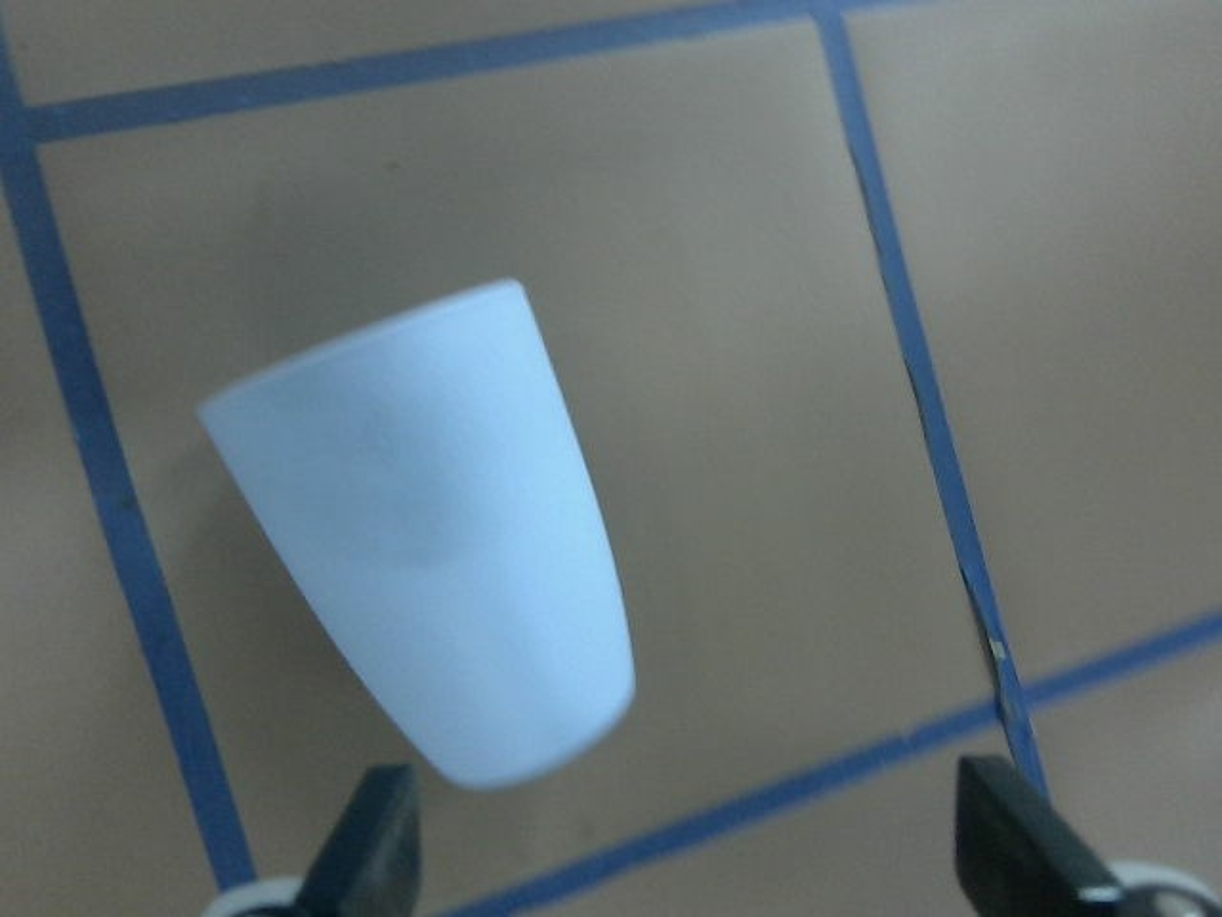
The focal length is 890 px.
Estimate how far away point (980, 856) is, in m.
0.135
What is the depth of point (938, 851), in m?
0.288
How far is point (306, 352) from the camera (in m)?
0.242
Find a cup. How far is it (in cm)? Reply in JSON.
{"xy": [405, 463], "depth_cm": 19.1}
